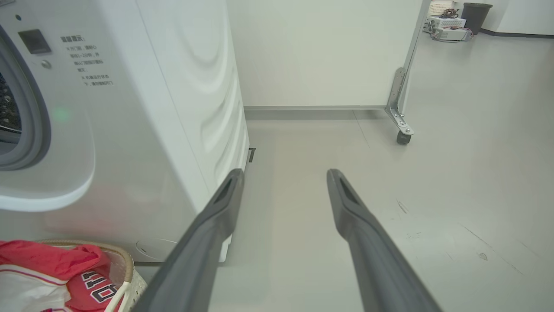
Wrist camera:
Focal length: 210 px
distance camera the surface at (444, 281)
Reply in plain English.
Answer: The estimated depth of the surface at (444, 281) from the camera is 453 millimeters.
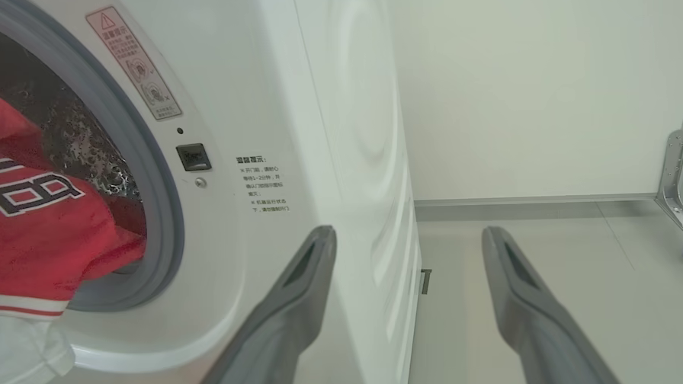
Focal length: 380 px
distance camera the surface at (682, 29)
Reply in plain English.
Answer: The estimated depth of the surface at (682, 29) from the camera is 678 millimeters.
